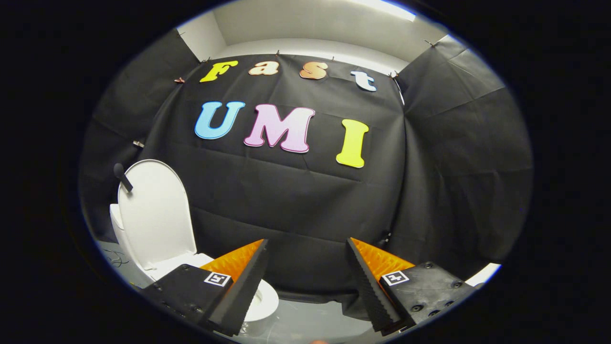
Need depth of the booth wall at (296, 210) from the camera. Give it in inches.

Roughly 28.2 inches.

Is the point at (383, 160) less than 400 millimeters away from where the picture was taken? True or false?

False.

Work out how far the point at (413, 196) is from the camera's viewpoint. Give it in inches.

Roughly 27.4 inches.

